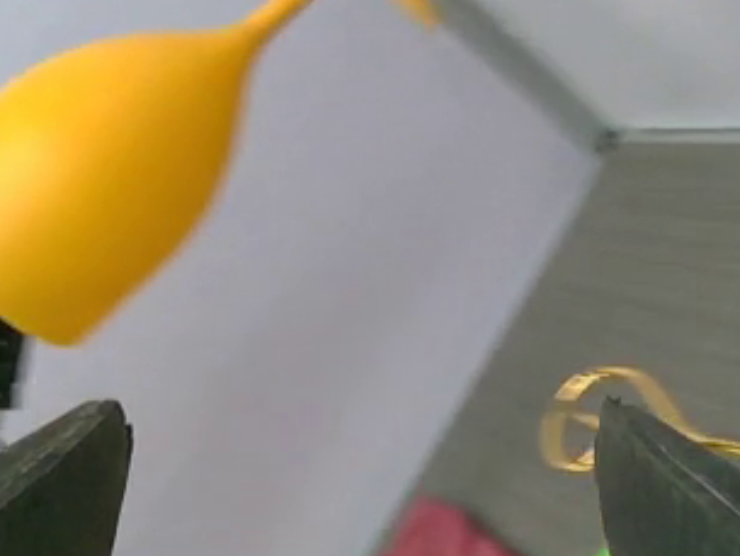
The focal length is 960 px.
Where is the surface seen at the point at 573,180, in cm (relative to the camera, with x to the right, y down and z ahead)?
(21.6, -10.2, 101.5)

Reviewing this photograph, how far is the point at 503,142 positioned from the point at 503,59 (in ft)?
0.272

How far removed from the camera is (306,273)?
90.5cm

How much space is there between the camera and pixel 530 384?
85.1 centimetres

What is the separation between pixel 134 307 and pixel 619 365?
420 millimetres

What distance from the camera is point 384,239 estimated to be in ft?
3.068

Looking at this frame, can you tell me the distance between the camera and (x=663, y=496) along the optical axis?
11.5 centimetres

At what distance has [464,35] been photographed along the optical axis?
0.925m

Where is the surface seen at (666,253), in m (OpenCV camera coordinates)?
(0.250, -0.020, 0.803)

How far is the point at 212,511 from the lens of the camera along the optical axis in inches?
35.37

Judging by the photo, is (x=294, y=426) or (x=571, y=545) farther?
(x=294, y=426)

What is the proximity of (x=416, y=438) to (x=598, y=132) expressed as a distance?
0.369m

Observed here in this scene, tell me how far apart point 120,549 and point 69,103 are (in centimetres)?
65.6

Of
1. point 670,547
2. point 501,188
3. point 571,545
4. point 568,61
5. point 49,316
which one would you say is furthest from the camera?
point 501,188

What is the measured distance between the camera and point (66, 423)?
0.132m

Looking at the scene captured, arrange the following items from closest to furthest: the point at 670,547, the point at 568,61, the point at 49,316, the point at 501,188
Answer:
the point at 670,547 < the point at 49,316 < the point at 568,61 < the point at 501,188

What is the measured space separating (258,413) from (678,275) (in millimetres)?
401

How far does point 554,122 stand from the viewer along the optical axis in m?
0.994

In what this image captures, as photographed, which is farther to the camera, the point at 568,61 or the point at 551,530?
the point at 568,61

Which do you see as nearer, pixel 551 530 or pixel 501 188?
pixel 551 530

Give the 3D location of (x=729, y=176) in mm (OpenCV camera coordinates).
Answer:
(300, -85, 797)

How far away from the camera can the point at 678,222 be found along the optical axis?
814 millimetres

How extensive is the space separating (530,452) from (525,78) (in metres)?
0.377
